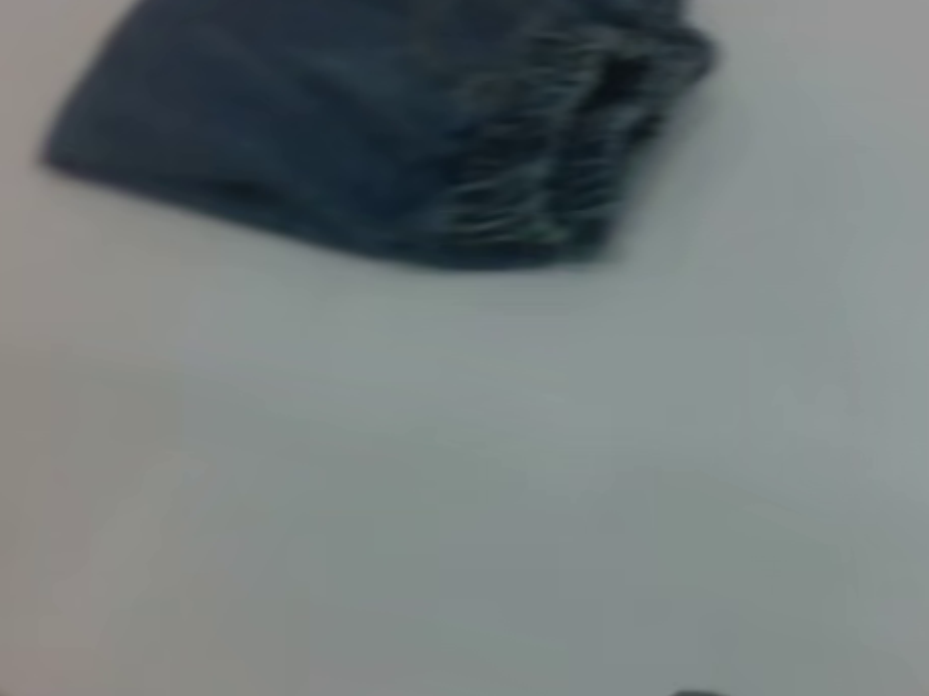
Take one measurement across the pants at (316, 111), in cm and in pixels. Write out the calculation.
Physical size ≈ 27.8 cm
Opposite edges: (61, 111), (677, 111)
Size in the image = 677 - 61 = 616 px
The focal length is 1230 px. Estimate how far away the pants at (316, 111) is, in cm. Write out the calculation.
Depth = focal length · physical size / size in the image = 1230 · 27.8 / 616 = 55.5 cm
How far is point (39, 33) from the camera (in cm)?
61.6
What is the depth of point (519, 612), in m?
0.45
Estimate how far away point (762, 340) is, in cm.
51.5
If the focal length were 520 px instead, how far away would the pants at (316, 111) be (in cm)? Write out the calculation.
Depth = focal length · physical size / size in the image = 520 · 27.8 / 616 = 23.5 cm
